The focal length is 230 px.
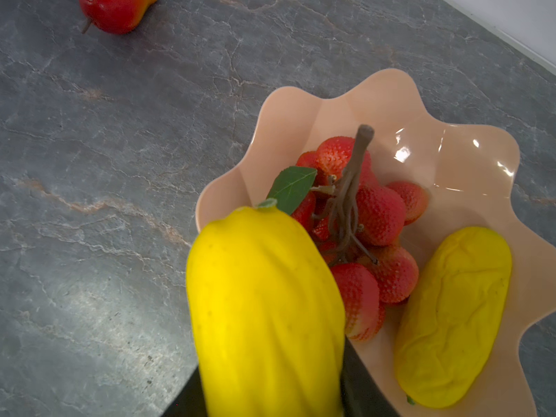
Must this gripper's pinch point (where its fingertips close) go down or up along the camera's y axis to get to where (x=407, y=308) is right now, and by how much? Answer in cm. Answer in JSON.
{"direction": "down", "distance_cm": 2.0}

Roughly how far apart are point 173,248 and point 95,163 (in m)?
0.112

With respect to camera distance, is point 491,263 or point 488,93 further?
point 488,93

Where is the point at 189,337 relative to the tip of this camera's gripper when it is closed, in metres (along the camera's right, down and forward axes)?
(-0.074, 0.055, 0.106)

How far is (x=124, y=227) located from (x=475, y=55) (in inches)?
16.71

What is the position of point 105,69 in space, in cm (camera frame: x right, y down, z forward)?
(-18.6, -14.0, 24.6)

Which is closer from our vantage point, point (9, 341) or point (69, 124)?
point (9, 341)

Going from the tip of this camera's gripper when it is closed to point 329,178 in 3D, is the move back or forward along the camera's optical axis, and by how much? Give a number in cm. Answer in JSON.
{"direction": "forward", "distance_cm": 5.0}

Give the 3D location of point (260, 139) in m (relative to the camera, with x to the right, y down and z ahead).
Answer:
(-0.013, -0.050, 0.182)

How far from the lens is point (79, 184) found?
0.222 meters

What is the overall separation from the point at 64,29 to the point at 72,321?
11.36 inches

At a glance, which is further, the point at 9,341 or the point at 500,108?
the point at 500,108

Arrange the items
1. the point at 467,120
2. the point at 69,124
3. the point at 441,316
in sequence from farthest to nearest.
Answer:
the point at 467,120, the point at 69,124, the point at 441,316

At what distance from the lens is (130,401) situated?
0.627 ft

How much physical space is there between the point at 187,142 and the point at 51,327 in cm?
18.8

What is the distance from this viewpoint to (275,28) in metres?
0.267

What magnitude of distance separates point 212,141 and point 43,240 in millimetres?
173

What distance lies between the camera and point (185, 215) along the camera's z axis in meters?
0.221

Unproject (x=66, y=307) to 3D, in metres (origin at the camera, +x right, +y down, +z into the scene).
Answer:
(-0.181, 0.078, 0.202)

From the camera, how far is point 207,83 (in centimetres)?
24.9

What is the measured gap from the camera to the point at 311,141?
8.05 inches

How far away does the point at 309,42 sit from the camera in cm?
26.5

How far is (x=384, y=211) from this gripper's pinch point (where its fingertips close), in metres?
0.096

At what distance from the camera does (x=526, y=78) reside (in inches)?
10.64

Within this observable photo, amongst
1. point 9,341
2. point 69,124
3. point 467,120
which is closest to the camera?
point 9,341

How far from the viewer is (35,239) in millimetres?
211

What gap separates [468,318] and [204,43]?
331mm
